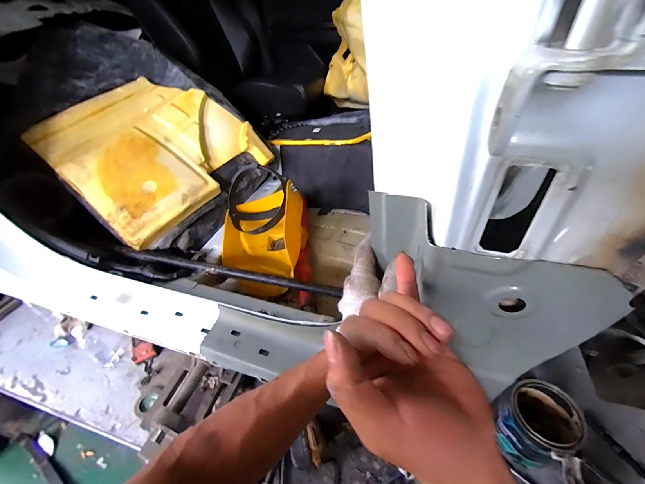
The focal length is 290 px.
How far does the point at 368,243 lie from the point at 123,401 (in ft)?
3.619

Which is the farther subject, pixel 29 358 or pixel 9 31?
pixel 9 31

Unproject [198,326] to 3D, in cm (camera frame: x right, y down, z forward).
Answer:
(-26.3, 18.0, 62.0)

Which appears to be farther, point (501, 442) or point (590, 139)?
point (501, 442)

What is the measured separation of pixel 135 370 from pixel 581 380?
1.488 metres

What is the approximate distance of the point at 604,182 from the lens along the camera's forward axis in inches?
7.06

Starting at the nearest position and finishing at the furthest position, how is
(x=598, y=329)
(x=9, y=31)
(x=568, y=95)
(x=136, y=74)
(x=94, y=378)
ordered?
(x=568, y=95) → (x=598, y=329) → (x=136, y=74) → (x=94, y=378) → (x=9, y=31)

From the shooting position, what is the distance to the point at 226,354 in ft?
1.852

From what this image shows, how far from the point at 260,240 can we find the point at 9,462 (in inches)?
70.49

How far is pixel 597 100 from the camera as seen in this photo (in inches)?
6.13

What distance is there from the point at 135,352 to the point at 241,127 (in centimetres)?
87.9

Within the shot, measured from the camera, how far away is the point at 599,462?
75.6cm

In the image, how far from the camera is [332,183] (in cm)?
107.2

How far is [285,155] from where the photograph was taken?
108.6 centimetres

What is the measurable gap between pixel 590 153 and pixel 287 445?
0.384m

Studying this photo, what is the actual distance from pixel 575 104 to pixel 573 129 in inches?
0.53

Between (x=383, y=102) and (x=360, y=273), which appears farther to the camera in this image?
(x=360, y=273)

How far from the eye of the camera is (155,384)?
1.023 m

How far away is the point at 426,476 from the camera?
172 mm

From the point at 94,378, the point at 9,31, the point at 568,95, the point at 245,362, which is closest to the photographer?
the point at 568,95

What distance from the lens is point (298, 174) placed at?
1.090m

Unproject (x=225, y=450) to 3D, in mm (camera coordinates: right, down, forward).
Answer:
(-99, 213, 299)

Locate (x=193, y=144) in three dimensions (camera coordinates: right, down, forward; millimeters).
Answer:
(-387, -294, 883)
